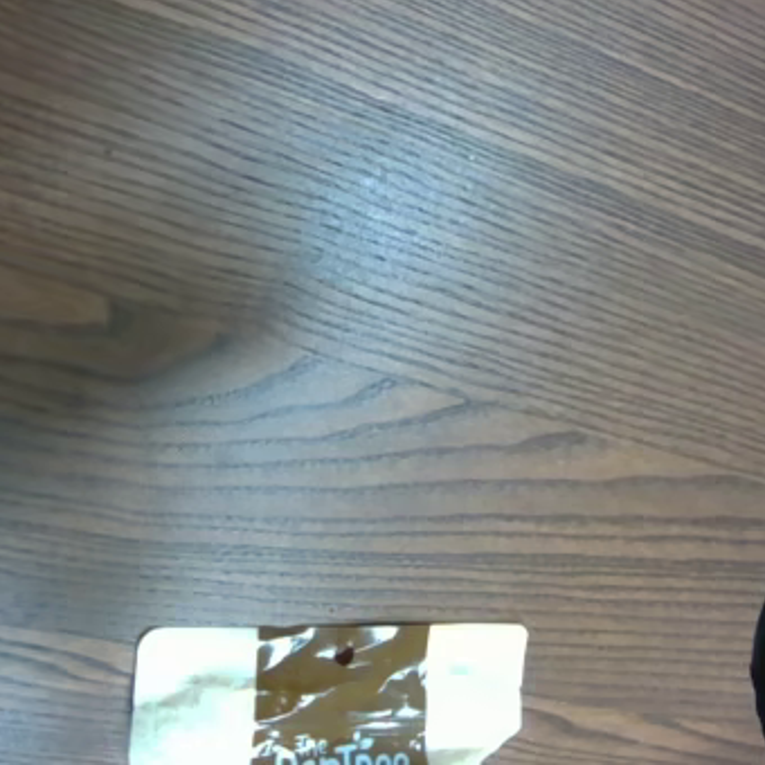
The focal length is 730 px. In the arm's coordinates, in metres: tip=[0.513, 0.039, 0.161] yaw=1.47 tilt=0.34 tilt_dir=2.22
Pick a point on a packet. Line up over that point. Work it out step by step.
Packet: pixel (334, 694)
Going straight down, the gripper lands at: (233, 353)
Error right in the picture ≈ 0.035 m
Error up in the picture ≈ -0.142 m
Picture right, in the arm's axes = (cos(yaw), sin(yaw)) = (cos(1.47), sin(1.47)) = (0.101, 0.995)
Picture up, in the arm's axes = (-sin(yaw), cos(yaw)) = (-0.995, 0.101)
Move = error right · picture right + error up · picture up = 0.035 · (0.101, 0.995) + (-0.142) · (-0.995, 0.101) = (0.145, 0.020) m
Goal = tip + move = (0.513, 0.039) + (0.145, 0.020) = (0.658, 0.059) m
Distance to move = √(0.145² + 0.020²) = 0.146 m
Already lined up (within 0.02 m)? 0.146 ≥ 0.02, so no
